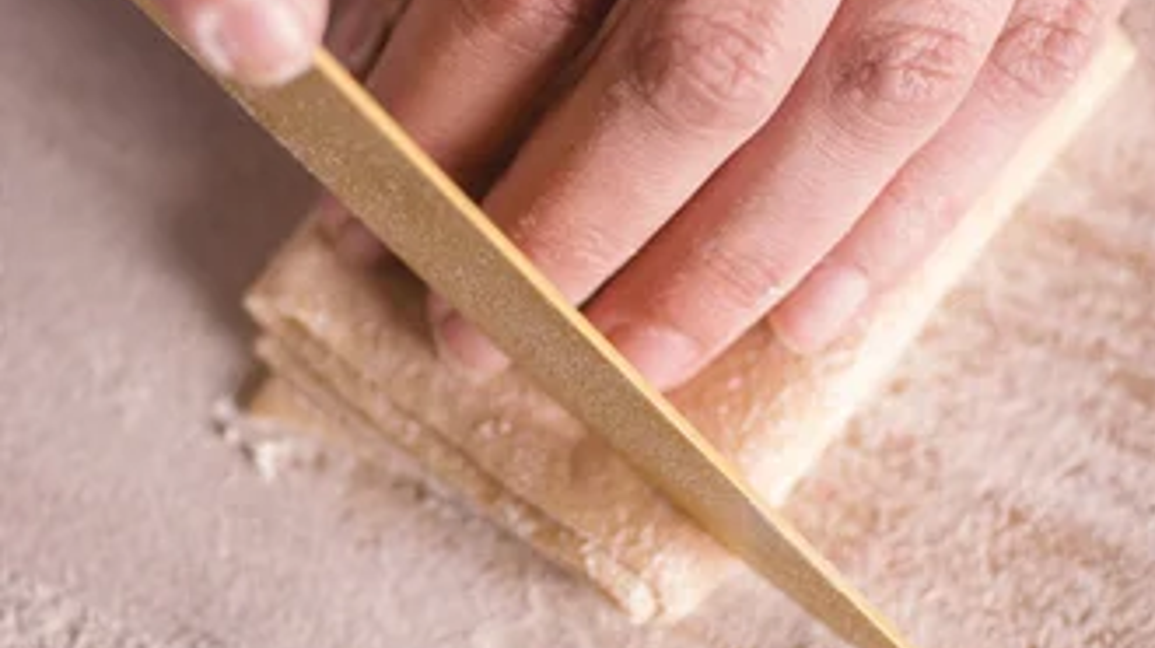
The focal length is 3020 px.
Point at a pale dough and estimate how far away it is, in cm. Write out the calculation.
Pixel: (544, 450)
Edges: (257, 415), (1118, 78)
Apparent size = √((1118 − 257)² + (415 − 78)²) = 925 px
Real size ≈ 10.8 cm
Distance from the camera = focal length × real size ÷ apparent size = 3020 × 10.8 ÷ 925 = 35.3 cm
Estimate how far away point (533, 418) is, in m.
0.353
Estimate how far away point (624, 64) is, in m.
0.326
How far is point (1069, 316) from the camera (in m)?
0.378
